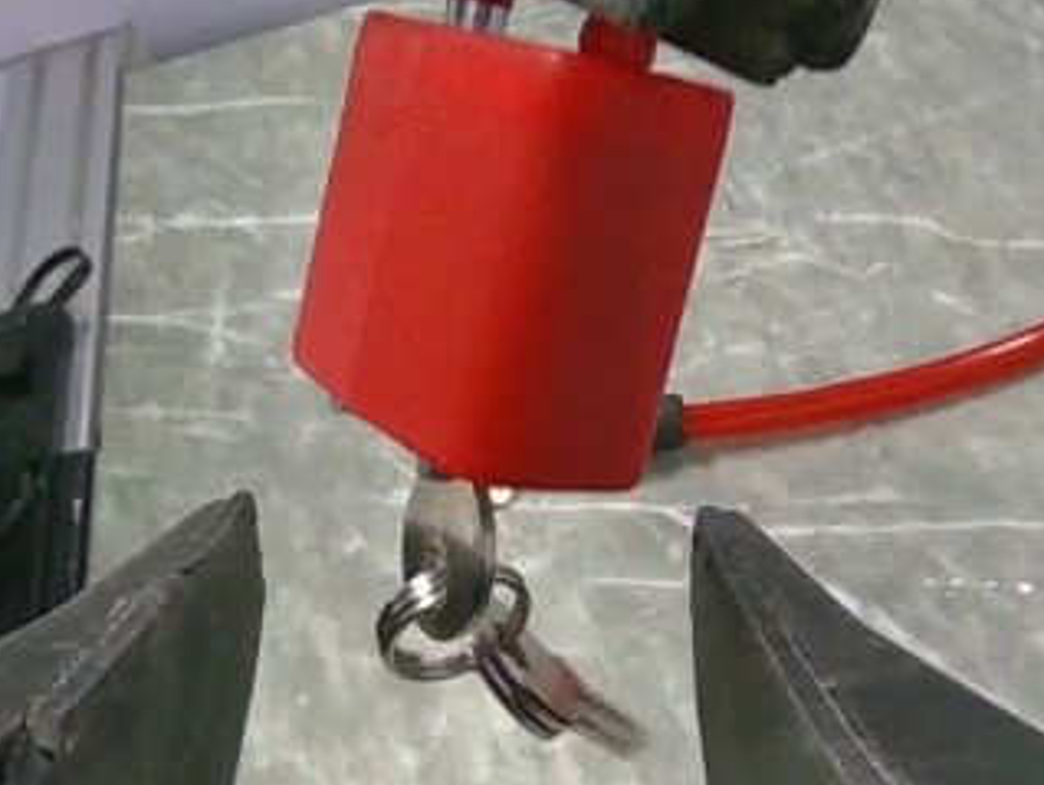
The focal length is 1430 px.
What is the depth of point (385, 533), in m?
0.52
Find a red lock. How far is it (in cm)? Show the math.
Location: (523, 179)
Edges: (450, 471), (553, 46)
Apparent span = √((553 − 450)² + (471 − 46)²) = 437 px
Real span ≈ 3.0 cm
Depth = focal length × real span / apparent span = 1430 × 3.0 / 437 = 9.8 cm
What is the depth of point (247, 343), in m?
0.60
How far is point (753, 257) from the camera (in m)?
0.56
